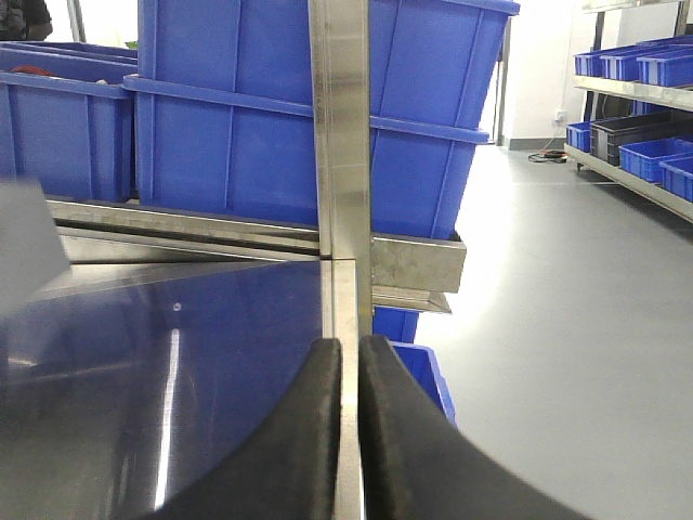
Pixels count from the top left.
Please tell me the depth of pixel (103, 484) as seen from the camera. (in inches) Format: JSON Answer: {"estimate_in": 12.6}
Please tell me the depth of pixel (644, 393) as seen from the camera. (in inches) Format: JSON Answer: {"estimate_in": 64.7}
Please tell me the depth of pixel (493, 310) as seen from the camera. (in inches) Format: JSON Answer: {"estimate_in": 85.4}
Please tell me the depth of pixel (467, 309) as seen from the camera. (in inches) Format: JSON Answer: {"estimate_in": 85.5}
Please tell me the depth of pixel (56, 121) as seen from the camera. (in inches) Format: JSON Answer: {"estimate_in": 27.7}
